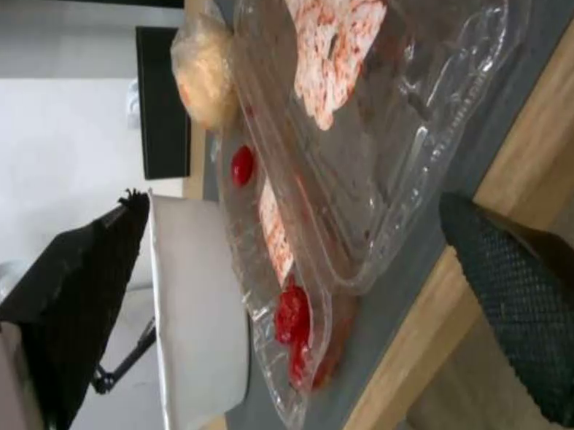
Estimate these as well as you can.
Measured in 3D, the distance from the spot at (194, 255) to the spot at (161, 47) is 44.8 cm.
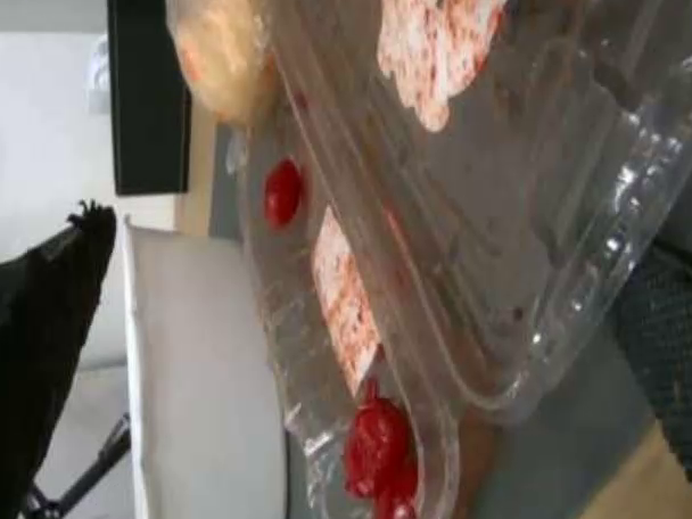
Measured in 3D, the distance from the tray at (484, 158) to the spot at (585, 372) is 5.4 cm.
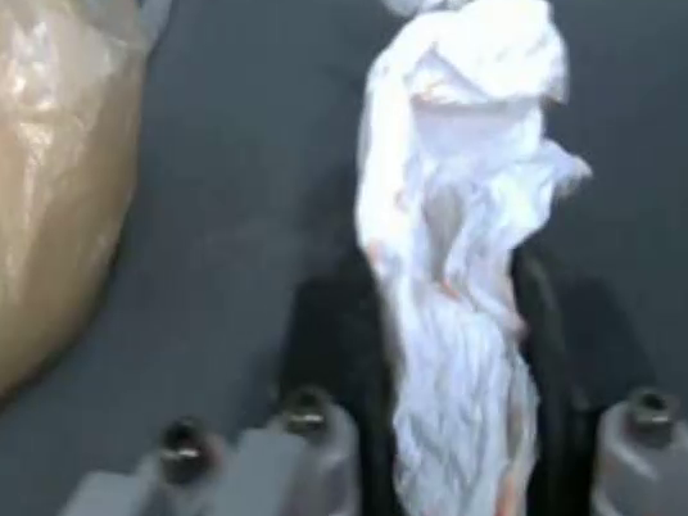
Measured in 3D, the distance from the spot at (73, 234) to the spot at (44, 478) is 2.9 cm.
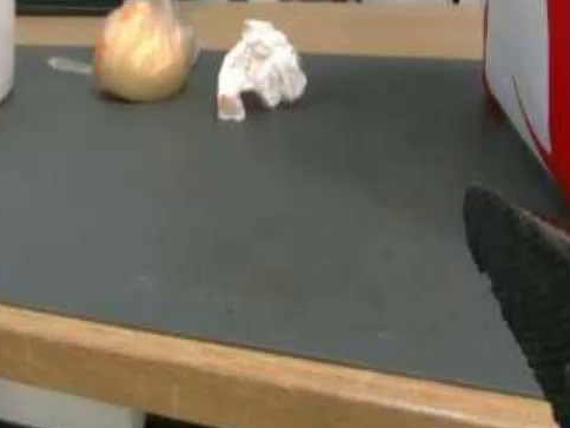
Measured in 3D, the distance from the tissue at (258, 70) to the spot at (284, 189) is 12.2 cm.
